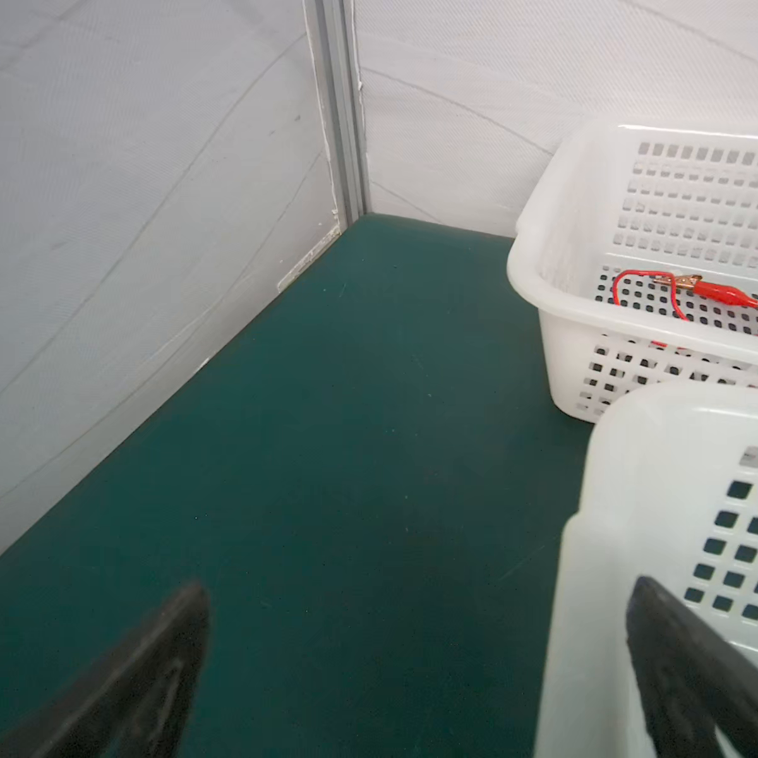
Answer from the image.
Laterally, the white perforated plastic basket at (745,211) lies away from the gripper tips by 10.5 inches right.
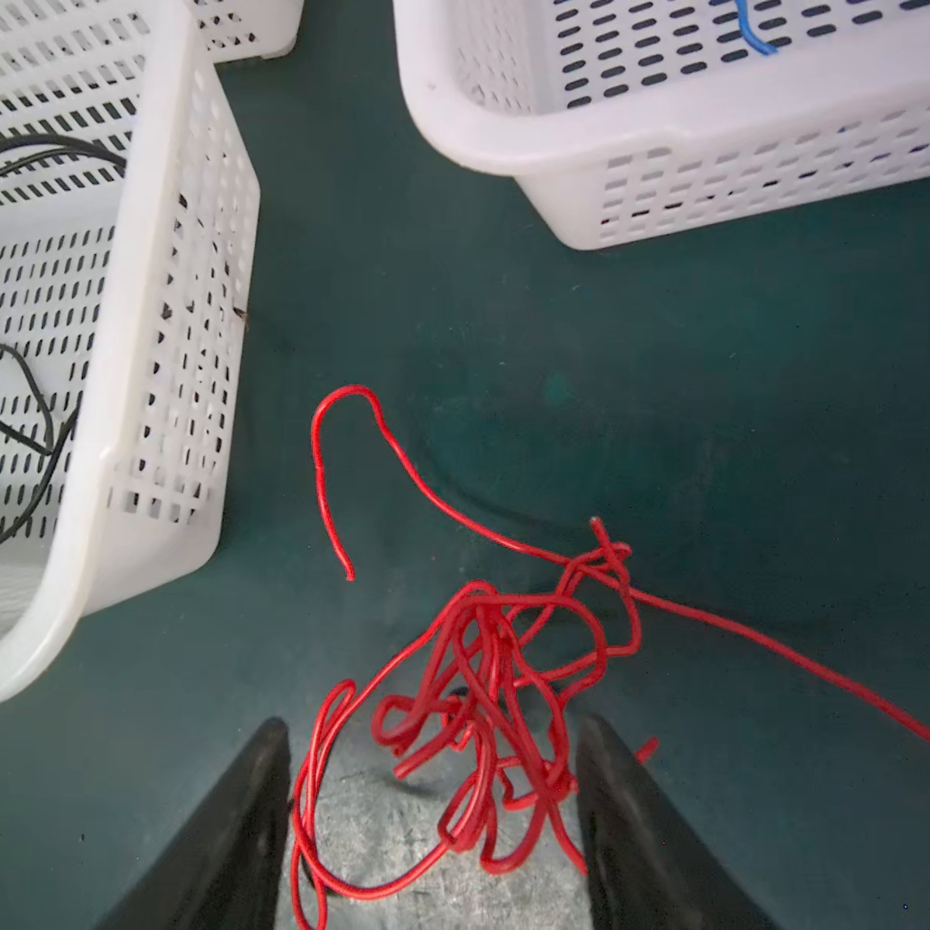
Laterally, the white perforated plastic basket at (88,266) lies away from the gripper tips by 7.6 inches left.
